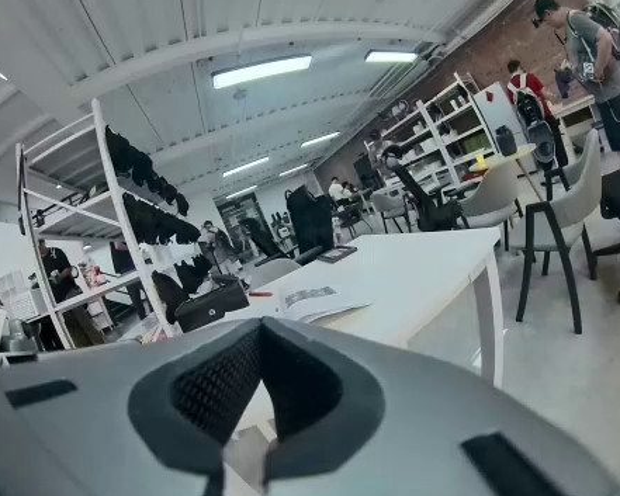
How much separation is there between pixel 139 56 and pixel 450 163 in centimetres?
475.4

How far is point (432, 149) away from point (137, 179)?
4.640 metres

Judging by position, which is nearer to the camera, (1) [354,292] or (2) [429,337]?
(2) [429,337]

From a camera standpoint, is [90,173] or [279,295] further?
[90,173]

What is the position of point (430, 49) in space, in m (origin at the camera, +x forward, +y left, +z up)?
(2.665, -2.374, 3.298)

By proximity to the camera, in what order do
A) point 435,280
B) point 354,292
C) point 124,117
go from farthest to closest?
point 124,117, point 354,292, point 435,280

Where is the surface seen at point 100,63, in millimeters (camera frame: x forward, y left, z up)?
(805, 1704, 1534)

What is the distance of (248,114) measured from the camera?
2.948 meters

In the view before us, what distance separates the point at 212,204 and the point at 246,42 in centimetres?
341.9

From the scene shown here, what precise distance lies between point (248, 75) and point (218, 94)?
29.50 inches

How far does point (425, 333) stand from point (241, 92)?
2595mm

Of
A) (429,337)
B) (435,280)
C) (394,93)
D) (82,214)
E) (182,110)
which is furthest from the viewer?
(394,93)

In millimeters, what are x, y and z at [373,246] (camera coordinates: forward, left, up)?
(755, -221, 2)

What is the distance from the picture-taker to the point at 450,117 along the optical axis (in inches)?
124.50

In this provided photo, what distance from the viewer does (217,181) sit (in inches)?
164.95

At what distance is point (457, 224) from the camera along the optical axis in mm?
1444

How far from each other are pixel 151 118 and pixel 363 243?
285.6 cm

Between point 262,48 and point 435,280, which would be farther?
point 262,48

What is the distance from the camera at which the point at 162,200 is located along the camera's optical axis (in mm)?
1684

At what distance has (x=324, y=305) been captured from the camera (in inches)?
16.79

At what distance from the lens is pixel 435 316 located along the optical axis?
0.312m

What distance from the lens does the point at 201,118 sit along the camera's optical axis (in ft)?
7.971

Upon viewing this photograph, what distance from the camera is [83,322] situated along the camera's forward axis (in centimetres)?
149.3
